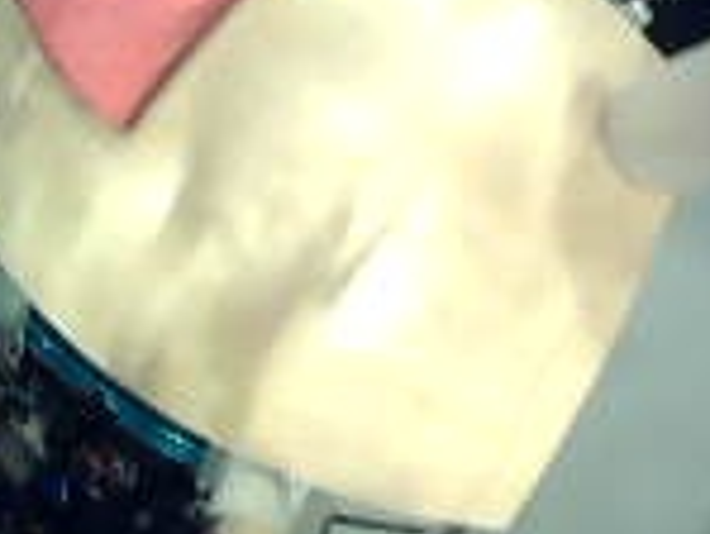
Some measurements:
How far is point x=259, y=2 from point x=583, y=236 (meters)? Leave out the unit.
0.478
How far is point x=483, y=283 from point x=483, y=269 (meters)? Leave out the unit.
0.017
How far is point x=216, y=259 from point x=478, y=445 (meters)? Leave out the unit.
0.370
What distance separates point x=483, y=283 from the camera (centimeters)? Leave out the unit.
39.1
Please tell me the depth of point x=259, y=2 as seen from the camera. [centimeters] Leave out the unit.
34.2
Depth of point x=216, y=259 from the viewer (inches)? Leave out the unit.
15.1
